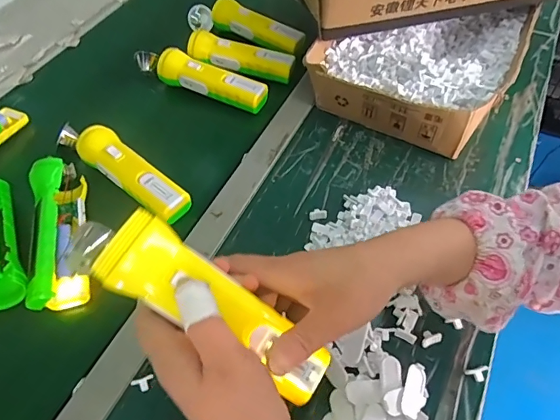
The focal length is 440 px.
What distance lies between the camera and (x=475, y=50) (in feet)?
2.247

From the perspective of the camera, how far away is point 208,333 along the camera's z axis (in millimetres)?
249

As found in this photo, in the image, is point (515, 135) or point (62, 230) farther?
point (515, 135)

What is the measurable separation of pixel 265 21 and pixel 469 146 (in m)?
0.383

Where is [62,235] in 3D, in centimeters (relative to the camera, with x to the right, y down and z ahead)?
(-23.7, 2.8, 48.4)

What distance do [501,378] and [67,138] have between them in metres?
0.741

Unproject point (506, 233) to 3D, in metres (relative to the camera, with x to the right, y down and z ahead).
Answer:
(0.169, 0.017, 0.332)

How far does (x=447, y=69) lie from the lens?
1.908 feet

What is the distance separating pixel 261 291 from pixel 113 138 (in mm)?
352

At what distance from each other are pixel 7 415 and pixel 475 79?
2.202 ft

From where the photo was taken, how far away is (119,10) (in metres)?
0.839

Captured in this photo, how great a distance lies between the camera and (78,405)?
40.7cm

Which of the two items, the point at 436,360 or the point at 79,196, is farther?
the point at 79,196

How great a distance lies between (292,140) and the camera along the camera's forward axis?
23.94 inches

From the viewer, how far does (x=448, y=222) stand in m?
0.350

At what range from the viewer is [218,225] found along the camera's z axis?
53.0 cm

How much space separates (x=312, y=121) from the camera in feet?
2.063

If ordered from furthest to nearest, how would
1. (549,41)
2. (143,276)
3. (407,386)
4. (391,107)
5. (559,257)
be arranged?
(549,41), (391,107), (407,386), (559,257), (143,276)

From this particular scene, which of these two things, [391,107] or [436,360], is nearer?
[436,360]

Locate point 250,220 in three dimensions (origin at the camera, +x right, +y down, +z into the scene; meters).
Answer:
(-0.035, 0.013, 0.524)

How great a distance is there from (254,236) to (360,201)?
133mm

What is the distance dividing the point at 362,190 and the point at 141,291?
0.344 m

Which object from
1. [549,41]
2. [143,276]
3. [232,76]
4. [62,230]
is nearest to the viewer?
[143,276]
